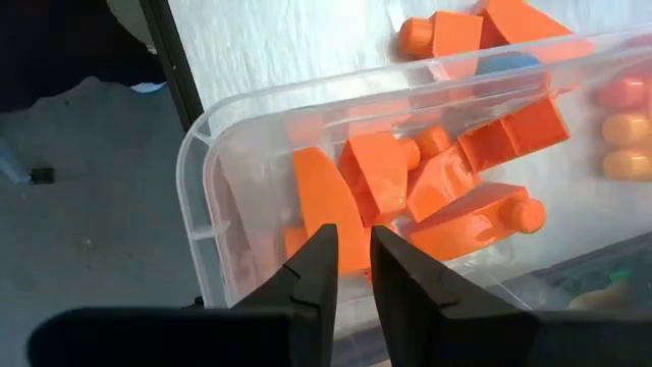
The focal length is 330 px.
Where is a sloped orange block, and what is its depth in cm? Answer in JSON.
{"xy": [442, 179], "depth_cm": 25.2}
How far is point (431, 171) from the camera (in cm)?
25.1
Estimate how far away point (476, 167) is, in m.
0.251
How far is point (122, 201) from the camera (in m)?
1.030
